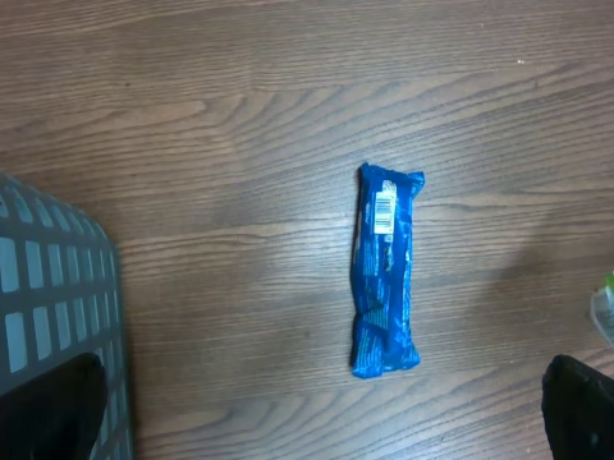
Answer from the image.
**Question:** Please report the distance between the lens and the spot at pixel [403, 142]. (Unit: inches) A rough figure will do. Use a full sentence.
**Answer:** The distance from the camera to the spot at pixel [403, 142] is 16 inches.

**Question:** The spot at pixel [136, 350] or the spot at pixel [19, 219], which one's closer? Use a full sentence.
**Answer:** Comparing how far the spot at pixel [19, 219] and the spot at pixel [136, 350] are from the camera, the nearer is the spot at pixel [19, 219].

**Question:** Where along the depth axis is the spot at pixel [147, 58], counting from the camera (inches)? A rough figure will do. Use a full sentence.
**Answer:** The spot at pixel [147, 58] sits 16 inches from the camera.

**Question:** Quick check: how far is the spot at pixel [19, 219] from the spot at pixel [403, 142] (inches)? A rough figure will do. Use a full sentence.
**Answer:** In the real scene, the spot at pixel [19, 219] and the spot at pixel [403, 142] are separated by 12 inches, point to point.

